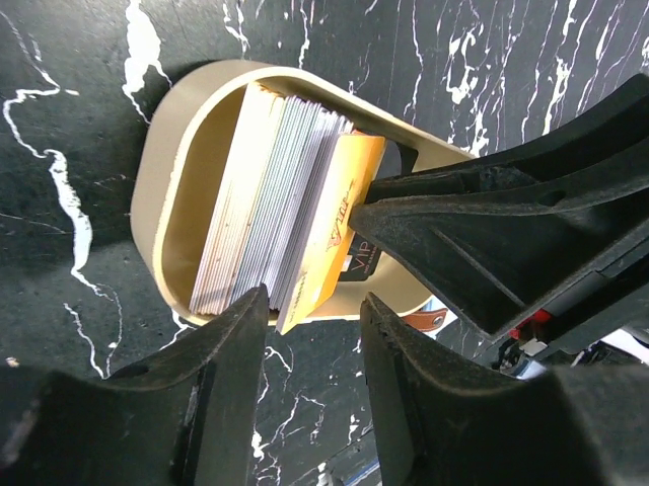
So is the tan tray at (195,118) left of the fingers, or right of them? -> My answer: left.
how far forward must the claw go to be level with the tan tray
Use cm. Roughly is fine. -> The tan tray: 2 centimetres.
